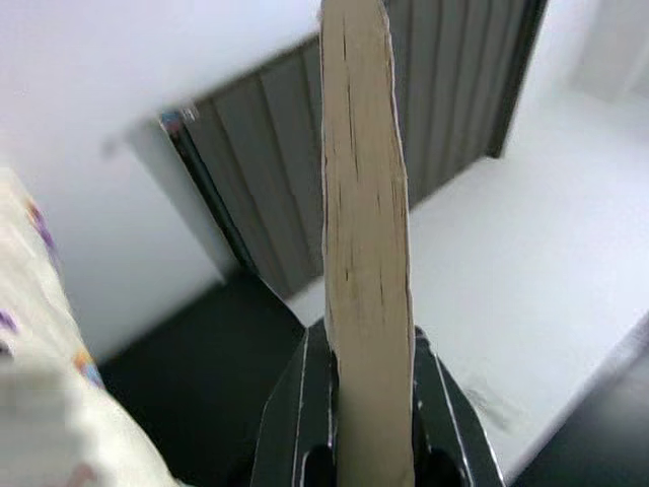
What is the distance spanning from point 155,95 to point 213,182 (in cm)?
24.9

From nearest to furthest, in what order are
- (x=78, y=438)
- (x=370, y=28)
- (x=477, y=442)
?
(x=477, y=442)
(x=370, y=28)
(x=78, y=438)

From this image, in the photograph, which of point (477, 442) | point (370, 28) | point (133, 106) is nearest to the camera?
point (477, 442)

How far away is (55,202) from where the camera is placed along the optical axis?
86.2 centimetres

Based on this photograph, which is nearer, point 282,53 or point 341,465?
point 341,465

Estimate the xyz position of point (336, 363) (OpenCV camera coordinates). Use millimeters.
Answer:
(2, 24, 81)

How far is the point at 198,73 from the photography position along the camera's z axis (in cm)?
88.1

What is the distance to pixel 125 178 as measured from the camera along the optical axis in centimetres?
91.8

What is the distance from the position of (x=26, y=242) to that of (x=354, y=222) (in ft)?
1.975

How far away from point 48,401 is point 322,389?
0.895 feet

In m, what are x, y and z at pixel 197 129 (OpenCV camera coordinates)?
(-0.286, -0.255, 0.925)

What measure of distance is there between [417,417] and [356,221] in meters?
0.039

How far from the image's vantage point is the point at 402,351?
0.074 meters

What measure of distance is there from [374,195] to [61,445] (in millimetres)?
276

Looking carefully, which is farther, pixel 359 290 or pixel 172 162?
pixel 172 162

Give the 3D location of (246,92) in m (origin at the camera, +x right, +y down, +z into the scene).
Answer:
(-0.177, -0.343, 0.942)

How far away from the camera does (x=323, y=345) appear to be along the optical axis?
0.088 metres

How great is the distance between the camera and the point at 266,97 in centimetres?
98.1

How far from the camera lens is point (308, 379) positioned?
76 millimetres

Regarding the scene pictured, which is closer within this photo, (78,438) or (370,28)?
(370,28)

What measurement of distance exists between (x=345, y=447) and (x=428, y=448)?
0.051ft

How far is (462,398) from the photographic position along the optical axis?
0.073 m

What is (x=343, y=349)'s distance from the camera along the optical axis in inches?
3.04
